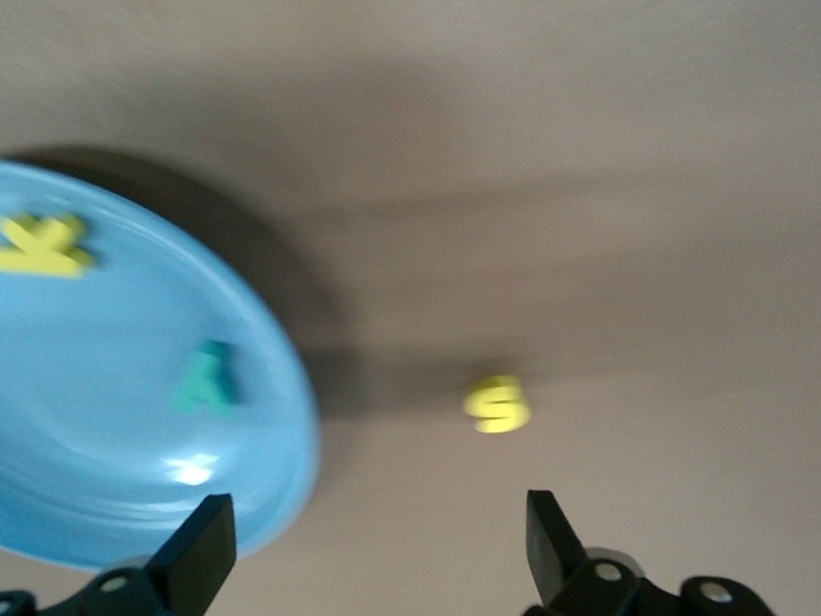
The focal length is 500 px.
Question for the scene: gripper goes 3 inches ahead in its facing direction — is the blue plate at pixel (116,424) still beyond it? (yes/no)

no

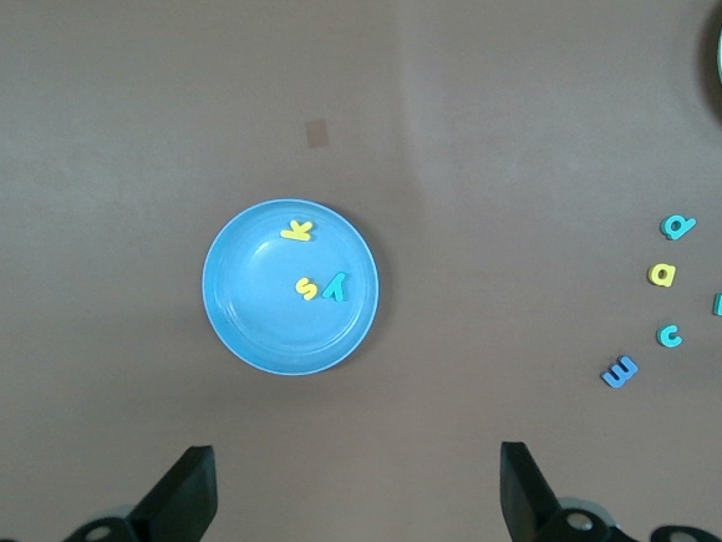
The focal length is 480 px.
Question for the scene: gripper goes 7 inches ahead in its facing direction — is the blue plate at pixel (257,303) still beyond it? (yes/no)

yes

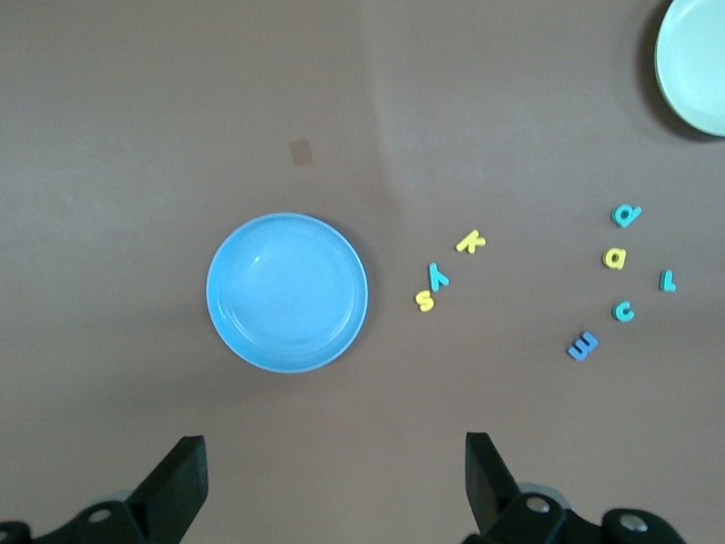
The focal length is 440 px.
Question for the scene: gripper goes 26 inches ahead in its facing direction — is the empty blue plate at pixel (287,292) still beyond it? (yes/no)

no

